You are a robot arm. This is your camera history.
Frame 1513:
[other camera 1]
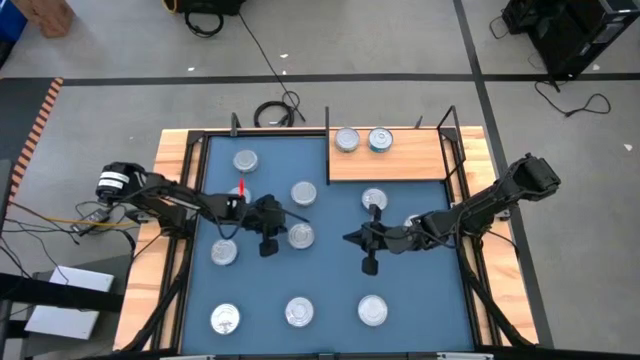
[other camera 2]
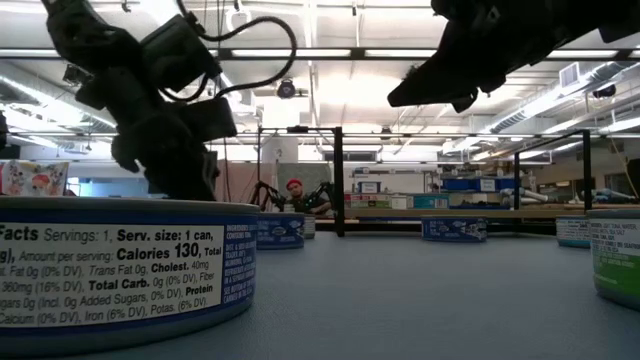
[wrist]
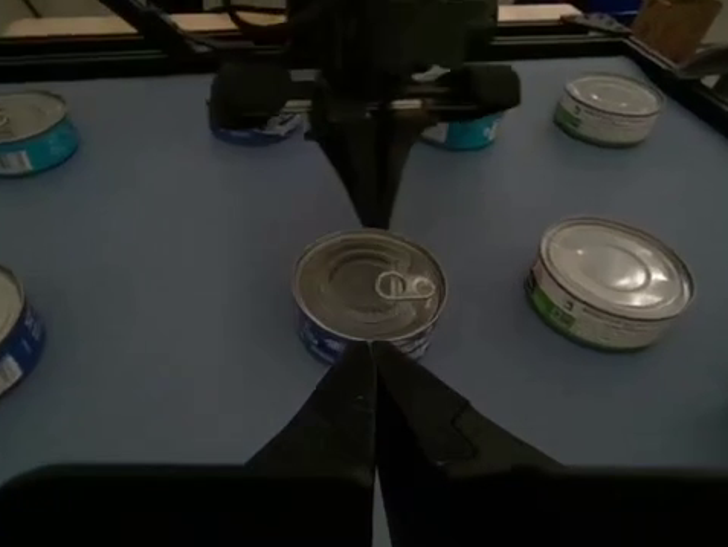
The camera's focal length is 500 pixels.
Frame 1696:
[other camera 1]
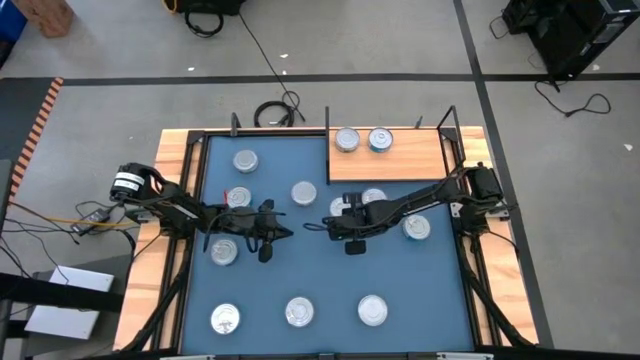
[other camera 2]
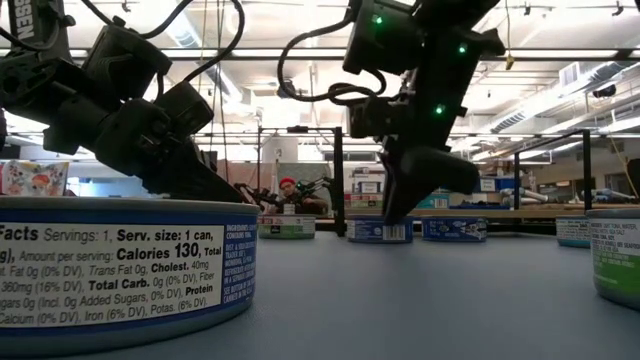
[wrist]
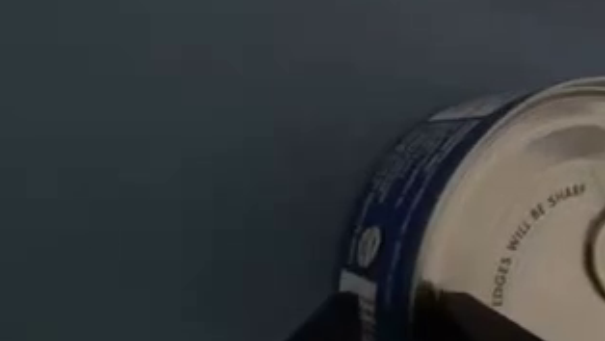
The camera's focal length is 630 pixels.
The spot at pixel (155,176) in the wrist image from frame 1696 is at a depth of 117 millimetres.
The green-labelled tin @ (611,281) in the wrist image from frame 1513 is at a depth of 293 millimetres.
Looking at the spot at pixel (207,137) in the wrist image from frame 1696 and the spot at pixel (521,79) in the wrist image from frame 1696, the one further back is the spot at pixel (521,79) in the wrist image from frame 1696.
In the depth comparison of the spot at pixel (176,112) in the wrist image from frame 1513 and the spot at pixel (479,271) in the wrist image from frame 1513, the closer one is the spot at pixel (479,271) in the wrist image from frame 1513.
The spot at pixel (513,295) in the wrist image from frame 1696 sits 109 millimetres from the camera.
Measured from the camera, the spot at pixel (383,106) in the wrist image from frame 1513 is 293 millimetres away.
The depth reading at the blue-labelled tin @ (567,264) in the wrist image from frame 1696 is 112 millimetres.
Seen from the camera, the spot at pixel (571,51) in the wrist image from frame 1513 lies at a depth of 612 millimetres.
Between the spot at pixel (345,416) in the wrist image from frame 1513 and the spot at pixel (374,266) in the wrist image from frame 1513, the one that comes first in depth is the spot at pixel (345,416) in the wrist image from frame 1513.
